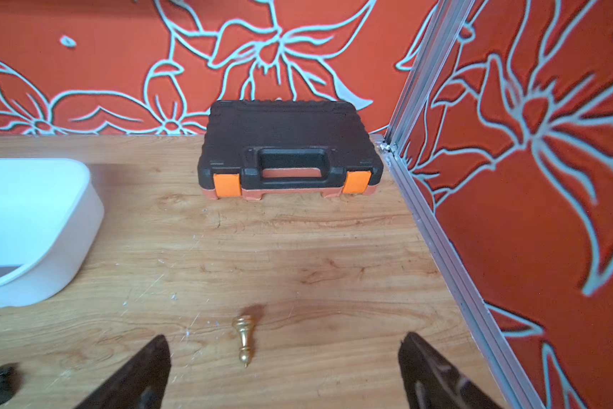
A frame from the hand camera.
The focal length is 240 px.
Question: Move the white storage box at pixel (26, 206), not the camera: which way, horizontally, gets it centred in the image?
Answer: Right.

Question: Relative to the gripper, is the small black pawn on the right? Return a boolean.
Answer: False

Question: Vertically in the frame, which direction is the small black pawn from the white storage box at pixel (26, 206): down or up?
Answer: Down.

